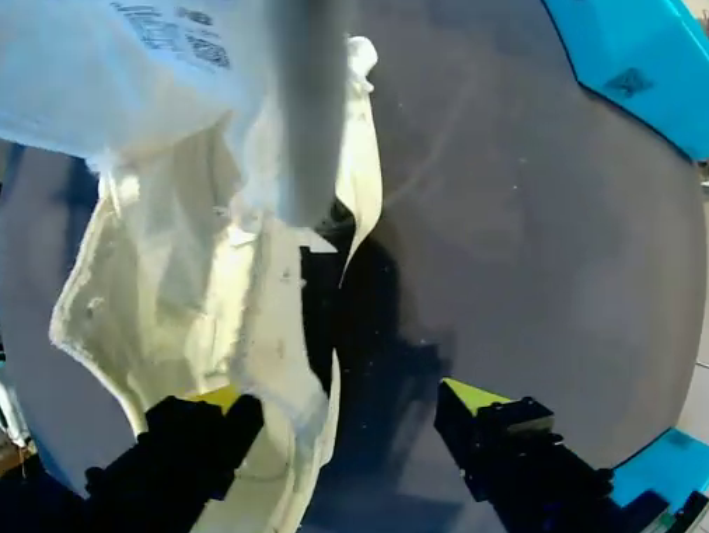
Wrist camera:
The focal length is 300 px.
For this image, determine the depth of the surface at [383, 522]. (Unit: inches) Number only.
6.8
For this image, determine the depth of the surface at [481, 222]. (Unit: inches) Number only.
6.7
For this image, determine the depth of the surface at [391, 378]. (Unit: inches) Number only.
6.7
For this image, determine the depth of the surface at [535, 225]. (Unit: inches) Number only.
6.7
